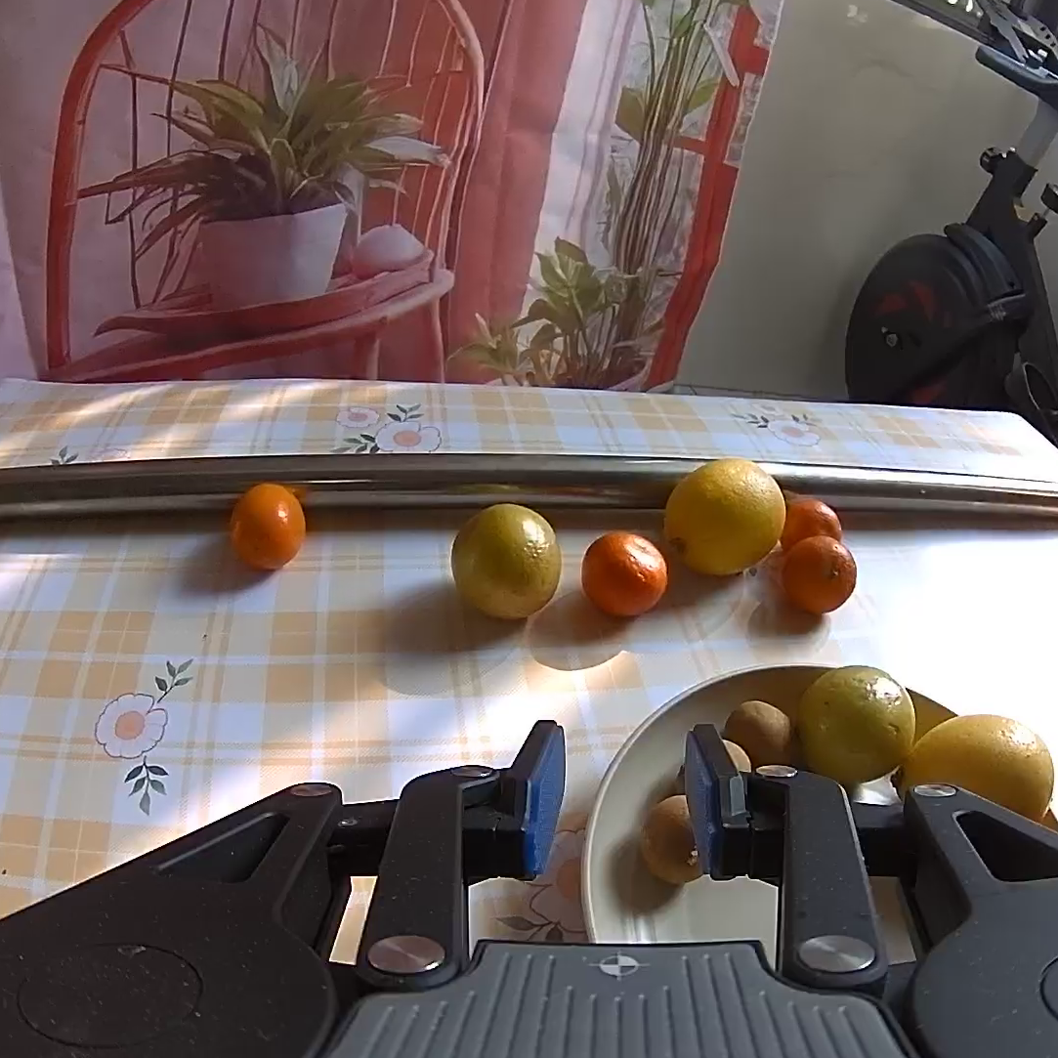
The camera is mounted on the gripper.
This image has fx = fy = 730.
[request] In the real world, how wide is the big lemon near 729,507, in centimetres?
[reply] Somewhere near 6.0 centimetres.
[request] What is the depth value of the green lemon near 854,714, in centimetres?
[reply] Roughly 25.7 centimetres from the viewpoint.
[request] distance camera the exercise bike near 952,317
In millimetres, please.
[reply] Maybe 1186 millimetres.
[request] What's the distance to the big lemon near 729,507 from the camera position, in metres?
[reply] It's about 0.339 metres away.
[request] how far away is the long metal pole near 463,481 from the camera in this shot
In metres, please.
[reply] About 0.350 metres from the camera.
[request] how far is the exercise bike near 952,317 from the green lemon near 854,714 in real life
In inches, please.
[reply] The distance is about 46.5 inches.
